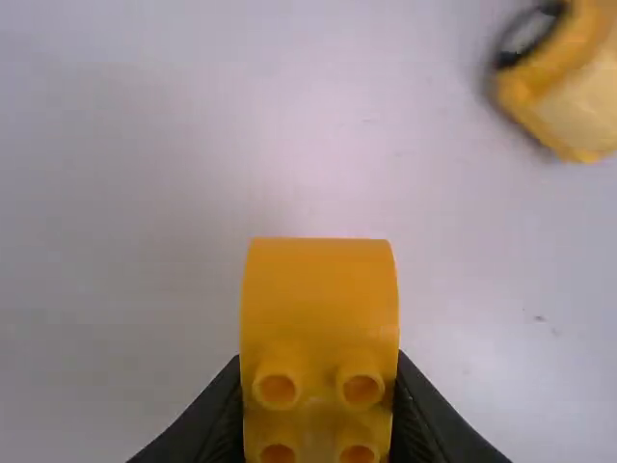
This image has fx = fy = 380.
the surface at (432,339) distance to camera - 17.2 centimeters
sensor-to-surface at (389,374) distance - 7.5 centimeters
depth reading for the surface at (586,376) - 20.0 centimeters
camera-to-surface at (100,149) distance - 12.6 centimeters
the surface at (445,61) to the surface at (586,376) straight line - 18.0 centimeters
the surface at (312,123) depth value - 14.1 centimeters
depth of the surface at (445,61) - 14.8 centimeters
